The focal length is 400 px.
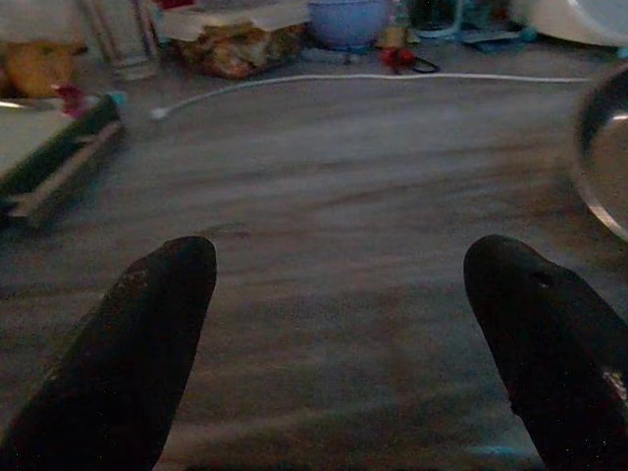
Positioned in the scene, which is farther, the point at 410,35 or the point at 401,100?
the point at 410,35

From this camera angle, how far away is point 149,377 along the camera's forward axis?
6.5 centimetres

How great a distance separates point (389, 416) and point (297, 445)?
0.097 ft

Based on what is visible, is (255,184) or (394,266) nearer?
(394,266)

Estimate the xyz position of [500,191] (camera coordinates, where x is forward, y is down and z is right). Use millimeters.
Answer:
(215, -23, 98)

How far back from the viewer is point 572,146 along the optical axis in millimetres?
194

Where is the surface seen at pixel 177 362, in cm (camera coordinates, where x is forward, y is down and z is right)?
(7.6, 2.5, -2.7)

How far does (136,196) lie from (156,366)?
0.202 meters

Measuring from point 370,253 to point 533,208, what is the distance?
0.088 metres

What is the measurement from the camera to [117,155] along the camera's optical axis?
29.5 centimetres

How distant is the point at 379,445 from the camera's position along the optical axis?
0.387 ft

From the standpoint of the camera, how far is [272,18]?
40.1cm

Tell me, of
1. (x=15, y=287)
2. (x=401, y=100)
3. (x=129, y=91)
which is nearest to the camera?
(x=15, y=287)

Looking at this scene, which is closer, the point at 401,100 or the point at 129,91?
the point at 401,100

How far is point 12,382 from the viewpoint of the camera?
146 mm

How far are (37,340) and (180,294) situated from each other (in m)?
0.124

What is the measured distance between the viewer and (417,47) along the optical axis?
18.65 inches

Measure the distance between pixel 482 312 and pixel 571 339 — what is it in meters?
0.032

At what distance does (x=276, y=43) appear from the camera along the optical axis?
0.431 m

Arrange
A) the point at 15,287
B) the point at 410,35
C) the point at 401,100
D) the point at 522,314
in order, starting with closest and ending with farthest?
the point at 522,314, the point at 15,287, the point at 401,100, the point at 410,35

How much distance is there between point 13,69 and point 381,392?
0.439m

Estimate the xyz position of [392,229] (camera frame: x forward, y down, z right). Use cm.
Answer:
(19.8, -0.3, 3.6)

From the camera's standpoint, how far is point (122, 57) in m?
0.460
